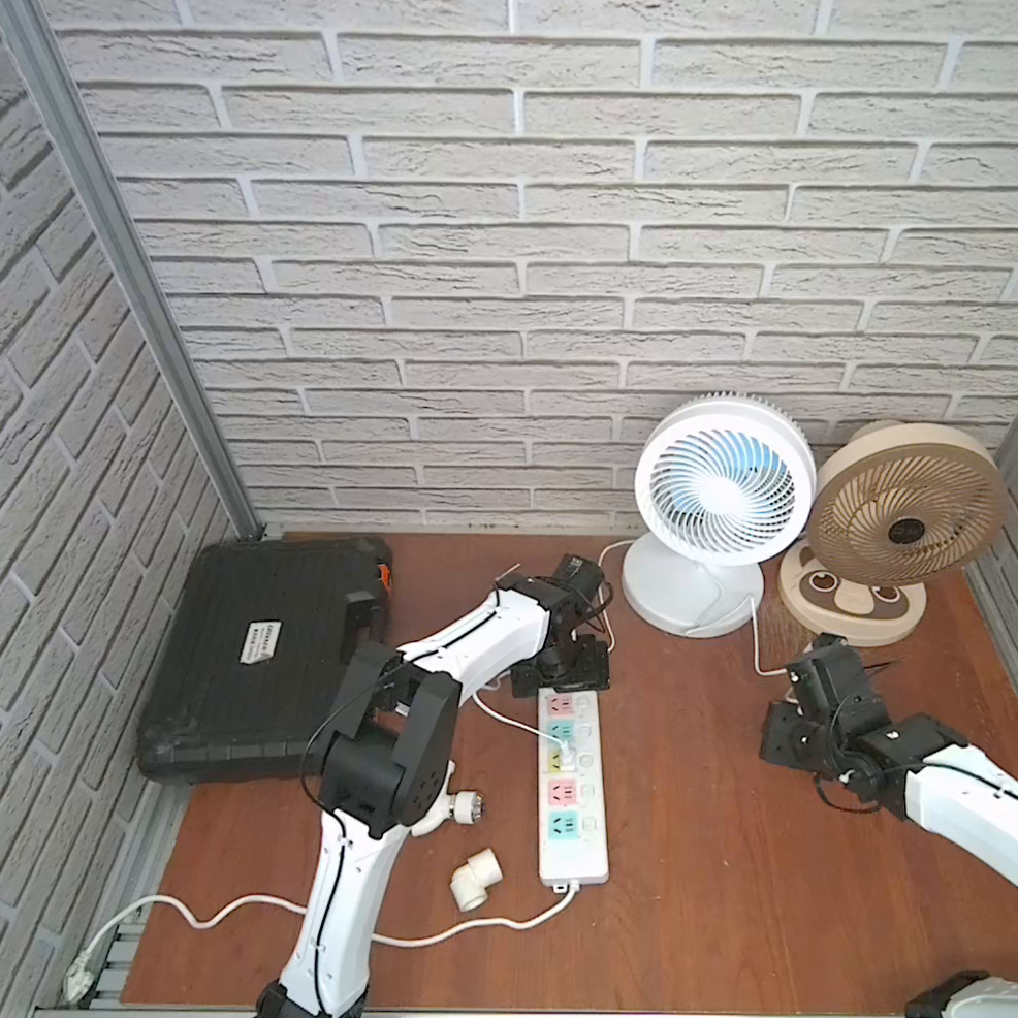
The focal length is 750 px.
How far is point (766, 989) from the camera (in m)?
0.804
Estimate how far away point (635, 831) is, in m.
0.918
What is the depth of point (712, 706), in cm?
102.7
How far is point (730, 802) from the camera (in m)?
0.940
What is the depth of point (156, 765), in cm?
89.2
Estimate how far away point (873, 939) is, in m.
0.840
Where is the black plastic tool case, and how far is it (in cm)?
(269, 649), 98.6 cm
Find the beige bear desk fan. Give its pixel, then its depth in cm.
(897, 511), 92.3 cm
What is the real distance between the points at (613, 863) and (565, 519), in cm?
58.7
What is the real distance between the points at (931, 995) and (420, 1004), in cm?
50.6
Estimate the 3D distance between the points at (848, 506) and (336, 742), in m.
0.671
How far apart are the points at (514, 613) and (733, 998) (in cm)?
47.9
